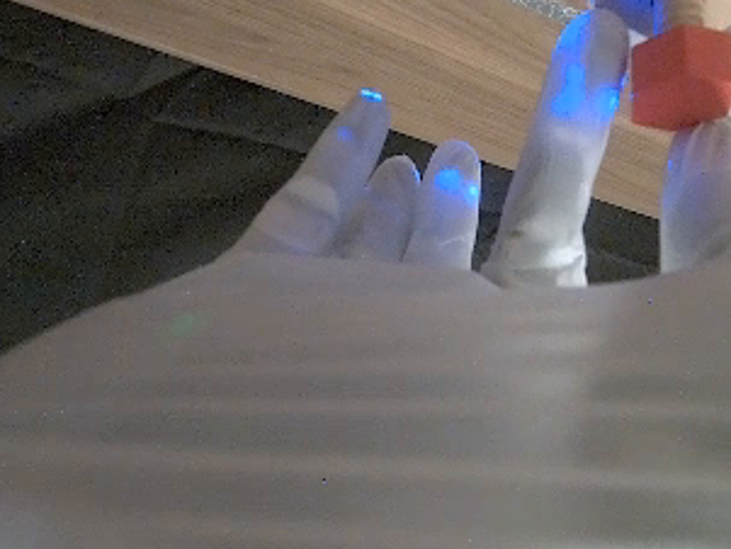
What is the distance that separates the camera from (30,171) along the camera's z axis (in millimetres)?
510

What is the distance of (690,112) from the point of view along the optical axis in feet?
0.353

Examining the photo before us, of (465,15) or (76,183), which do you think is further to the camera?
(76,183)

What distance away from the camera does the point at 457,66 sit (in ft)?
1.439

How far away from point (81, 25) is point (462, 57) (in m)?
0.342

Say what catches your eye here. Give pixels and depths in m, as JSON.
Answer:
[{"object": "screw", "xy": [681, 71], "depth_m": 0.102}]

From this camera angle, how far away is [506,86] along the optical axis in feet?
1.476

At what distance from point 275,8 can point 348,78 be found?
0.321 ft

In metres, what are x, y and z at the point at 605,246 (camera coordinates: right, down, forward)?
(0.313, -0.033, 0.655)

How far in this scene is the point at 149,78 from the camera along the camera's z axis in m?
0.536

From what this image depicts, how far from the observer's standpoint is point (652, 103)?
0.111m

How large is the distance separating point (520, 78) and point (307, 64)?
19.2 centimetres

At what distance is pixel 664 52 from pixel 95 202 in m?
0.508

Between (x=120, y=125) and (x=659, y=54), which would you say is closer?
(x=659, y=54)

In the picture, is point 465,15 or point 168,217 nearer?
point 465,15

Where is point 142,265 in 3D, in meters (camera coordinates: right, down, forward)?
(-0.194, -0.009, 0.523)

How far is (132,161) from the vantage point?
0.528 metres

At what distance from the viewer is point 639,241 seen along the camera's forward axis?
0.668 metres
